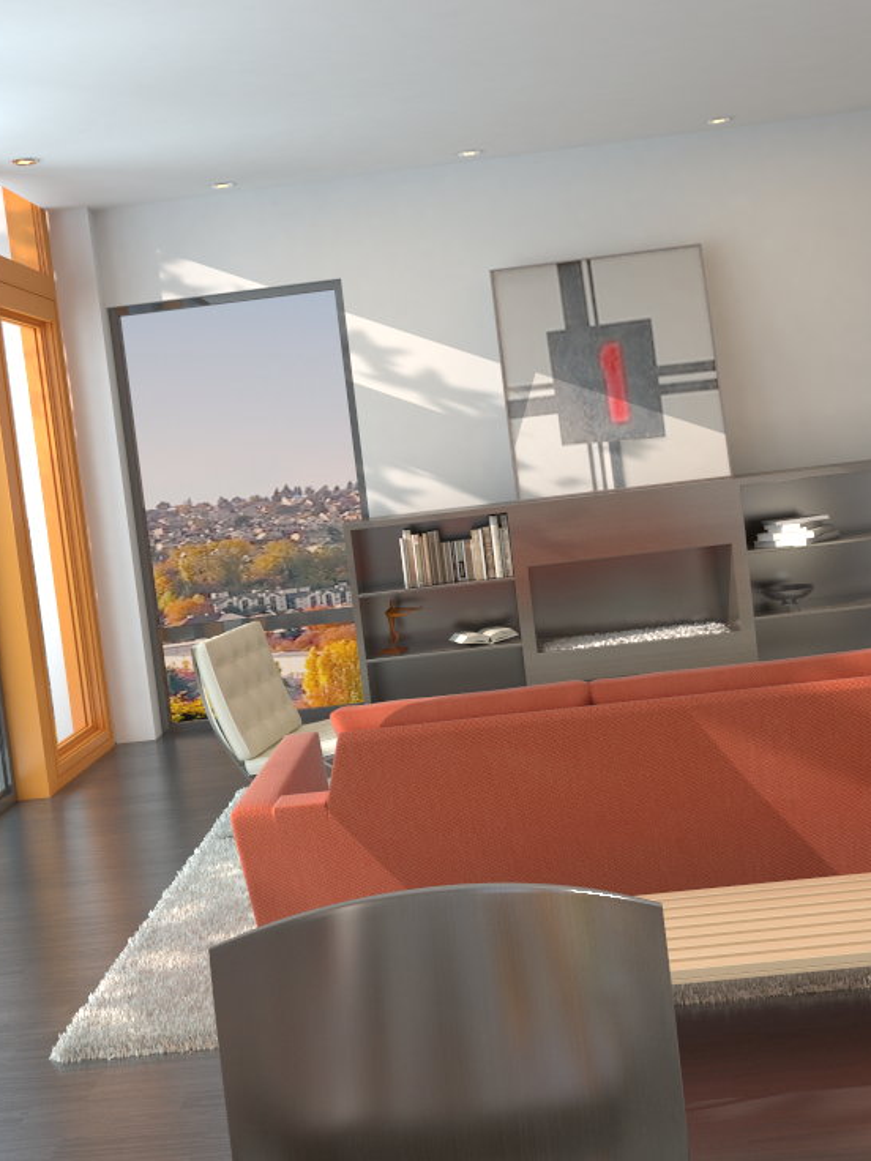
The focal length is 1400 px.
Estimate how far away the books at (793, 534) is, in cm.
768.9
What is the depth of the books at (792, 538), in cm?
769.1
